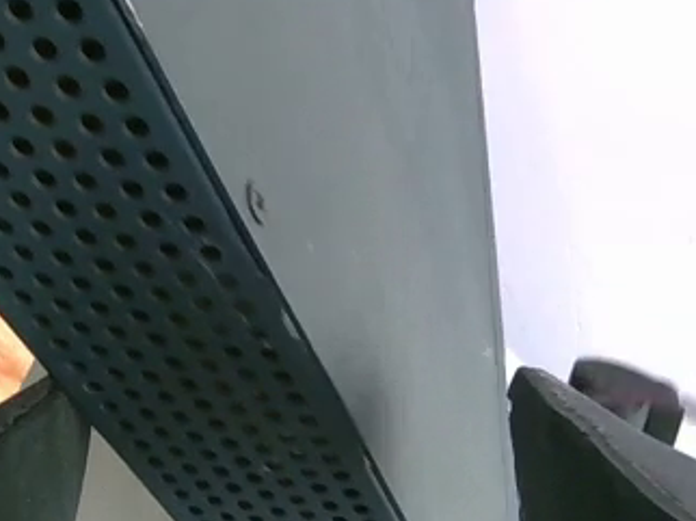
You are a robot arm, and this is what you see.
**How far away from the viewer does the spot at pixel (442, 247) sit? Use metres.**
0.238 metres

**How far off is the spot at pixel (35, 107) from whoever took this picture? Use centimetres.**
9.8 centimetres

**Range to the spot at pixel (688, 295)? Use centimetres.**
89.2 centimetres

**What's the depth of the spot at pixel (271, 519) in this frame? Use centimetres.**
15.1 centimetres

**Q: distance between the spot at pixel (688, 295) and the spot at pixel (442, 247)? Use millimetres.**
731 millimetres

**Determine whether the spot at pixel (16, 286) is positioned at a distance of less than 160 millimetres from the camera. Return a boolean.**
true

